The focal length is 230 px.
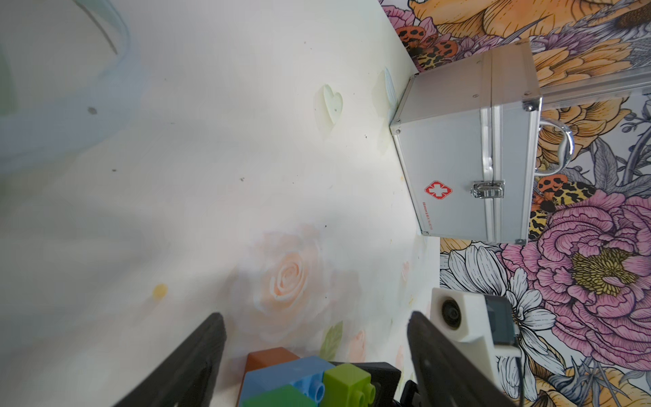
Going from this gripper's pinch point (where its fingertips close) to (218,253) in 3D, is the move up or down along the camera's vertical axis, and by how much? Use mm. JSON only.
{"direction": "up", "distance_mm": 20}

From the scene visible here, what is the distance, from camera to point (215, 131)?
0.133 metres

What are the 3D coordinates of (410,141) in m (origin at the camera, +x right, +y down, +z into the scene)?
(0.136, -0.077, 0.339)

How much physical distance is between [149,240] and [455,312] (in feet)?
0.669

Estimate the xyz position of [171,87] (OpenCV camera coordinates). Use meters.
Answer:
(-0.075, -0.052, 0.116)

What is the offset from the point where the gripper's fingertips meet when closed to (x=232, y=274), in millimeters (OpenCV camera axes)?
(-53, -6, 45)

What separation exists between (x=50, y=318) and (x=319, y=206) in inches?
6.40

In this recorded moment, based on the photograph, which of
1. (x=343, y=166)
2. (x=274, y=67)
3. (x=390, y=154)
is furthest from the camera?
(x=390, y=154)

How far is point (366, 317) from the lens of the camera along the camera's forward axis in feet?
0.913

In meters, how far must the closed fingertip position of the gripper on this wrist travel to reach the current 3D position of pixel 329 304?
0.133

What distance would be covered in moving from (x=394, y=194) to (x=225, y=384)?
0.976 ft

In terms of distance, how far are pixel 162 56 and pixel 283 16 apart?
0.105m

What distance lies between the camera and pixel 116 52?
0.326ft

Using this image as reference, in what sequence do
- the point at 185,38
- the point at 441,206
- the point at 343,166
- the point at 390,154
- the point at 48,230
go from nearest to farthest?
the point at 48,230
the point at 185,38
the point at 343,166
the point at 390,154
the point at 441,206

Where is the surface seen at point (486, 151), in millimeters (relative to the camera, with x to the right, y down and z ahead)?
(221, -57, 301)

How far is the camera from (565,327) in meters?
0.520

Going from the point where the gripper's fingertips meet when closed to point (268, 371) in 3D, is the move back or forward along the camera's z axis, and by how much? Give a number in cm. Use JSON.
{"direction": "forward", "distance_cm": 3.8}

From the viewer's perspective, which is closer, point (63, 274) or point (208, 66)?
point (63, 274)

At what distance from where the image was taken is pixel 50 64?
8.5 centimetres

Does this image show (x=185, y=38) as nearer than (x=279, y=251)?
Yes

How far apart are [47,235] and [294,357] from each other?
0.149 metres

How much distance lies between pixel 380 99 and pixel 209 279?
29.5 centimetres

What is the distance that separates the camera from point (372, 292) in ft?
0.956

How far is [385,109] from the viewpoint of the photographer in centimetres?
33.1

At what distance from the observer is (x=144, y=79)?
0.351 feet

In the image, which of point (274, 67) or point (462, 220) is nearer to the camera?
point (274, 67)

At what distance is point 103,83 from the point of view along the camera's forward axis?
96 mm
